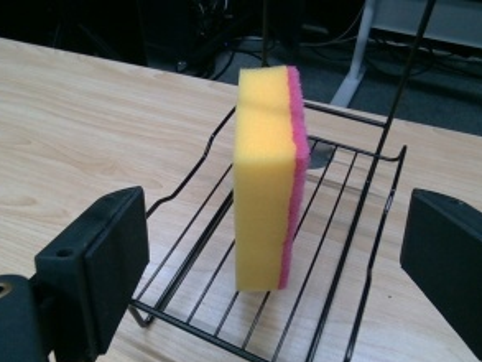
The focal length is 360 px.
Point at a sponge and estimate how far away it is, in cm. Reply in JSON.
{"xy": [265, 176], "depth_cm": 14.5}
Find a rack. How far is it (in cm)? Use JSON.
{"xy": [326, 272], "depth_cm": 26.4}
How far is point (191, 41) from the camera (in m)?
1.473
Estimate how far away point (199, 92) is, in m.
0.429
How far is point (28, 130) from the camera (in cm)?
38.7
